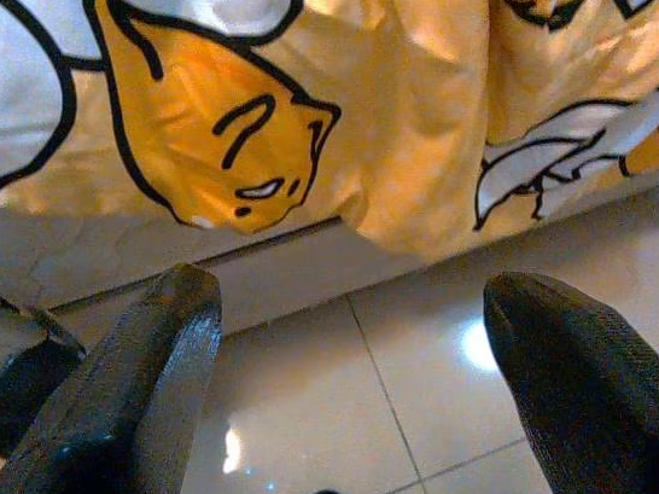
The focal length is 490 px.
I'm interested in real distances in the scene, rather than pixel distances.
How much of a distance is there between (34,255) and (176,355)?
34.9 centimetres

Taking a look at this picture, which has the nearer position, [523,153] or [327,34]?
[327,34]

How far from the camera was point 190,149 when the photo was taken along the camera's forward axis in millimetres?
280

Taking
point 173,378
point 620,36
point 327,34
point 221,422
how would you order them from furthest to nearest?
point 221,422, point 620,36, point 327,34, point 173,378

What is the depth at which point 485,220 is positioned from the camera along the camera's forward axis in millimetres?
495

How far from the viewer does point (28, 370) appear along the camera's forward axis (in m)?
0.356

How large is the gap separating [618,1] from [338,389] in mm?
551

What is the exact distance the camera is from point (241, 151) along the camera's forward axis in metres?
0.300

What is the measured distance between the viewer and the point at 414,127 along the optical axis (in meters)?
0.323

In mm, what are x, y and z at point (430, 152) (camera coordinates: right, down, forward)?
(69, -65, 341)

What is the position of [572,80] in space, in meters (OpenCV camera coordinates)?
(0.175, -0.120, 0.358)

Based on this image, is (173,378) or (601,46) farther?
(601,46)

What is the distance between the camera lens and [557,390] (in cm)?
8.0

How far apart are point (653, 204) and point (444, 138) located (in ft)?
2.268

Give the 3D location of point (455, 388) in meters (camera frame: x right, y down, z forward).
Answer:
(0.177, 0.198, 0.700)

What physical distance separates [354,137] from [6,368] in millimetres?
299

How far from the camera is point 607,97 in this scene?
387 mm

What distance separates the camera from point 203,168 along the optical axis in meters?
0.296

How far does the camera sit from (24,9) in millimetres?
200

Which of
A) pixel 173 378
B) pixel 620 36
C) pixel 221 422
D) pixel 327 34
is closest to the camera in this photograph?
pixel 173 378

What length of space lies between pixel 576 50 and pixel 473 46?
113 millimetres

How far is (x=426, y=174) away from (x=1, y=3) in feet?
0.867

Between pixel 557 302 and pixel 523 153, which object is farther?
pixel 523 153
